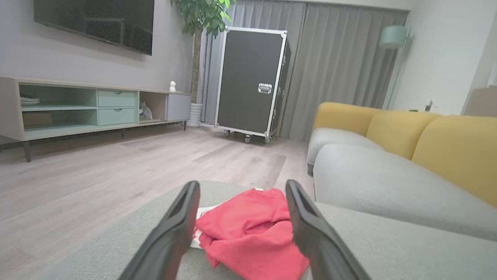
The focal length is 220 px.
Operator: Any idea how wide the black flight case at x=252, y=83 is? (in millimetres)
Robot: 735 mm wide.
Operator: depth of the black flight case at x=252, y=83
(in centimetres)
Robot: Its depth is about 255.0 cm.
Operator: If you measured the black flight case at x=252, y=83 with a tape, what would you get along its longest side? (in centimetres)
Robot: Looks like 116.7 cm.
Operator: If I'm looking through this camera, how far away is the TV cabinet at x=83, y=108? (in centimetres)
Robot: About 160.5 cm.
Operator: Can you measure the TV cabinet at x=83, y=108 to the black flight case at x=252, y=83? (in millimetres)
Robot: The distance is about 1701 mm.
